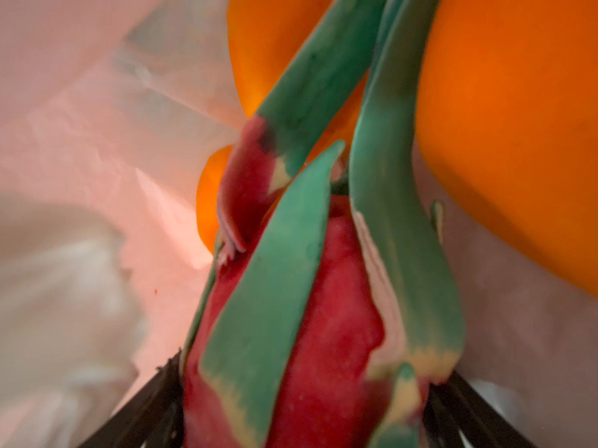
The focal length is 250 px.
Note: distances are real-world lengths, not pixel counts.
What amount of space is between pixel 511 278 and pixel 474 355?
28mm

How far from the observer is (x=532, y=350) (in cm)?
7.2

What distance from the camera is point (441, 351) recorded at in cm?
6.5

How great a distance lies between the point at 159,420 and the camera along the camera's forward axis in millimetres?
75

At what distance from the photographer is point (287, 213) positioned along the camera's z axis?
2.73 inches

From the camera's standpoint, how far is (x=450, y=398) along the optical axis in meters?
0.072

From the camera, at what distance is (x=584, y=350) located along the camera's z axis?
0.063 meters

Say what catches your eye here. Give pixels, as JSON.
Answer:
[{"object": "dragon fruit", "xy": [323, 348]}]

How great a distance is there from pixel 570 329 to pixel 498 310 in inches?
0.63

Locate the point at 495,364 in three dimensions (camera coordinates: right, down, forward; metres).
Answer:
(0.063, 0.042, 0.079)

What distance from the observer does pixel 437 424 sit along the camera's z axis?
0.080 meters

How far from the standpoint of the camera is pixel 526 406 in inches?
2.89

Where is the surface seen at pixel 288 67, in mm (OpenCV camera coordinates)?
(-3, -44, 74)
